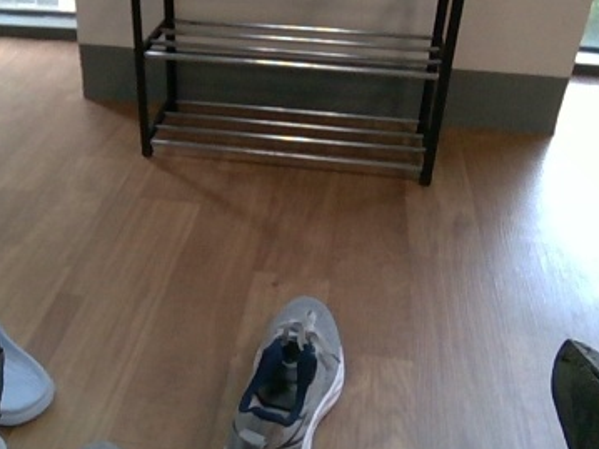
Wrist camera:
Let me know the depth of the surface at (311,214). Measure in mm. Estimated at 1040 mm.
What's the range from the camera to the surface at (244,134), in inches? I'd say 49.4 in.
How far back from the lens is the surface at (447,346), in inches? Somewhere near 32.5 in.
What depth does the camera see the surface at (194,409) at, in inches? 28.3 in from the camera.
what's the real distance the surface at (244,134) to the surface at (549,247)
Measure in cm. Close to 56.4 cm.
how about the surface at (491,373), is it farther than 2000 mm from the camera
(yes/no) no
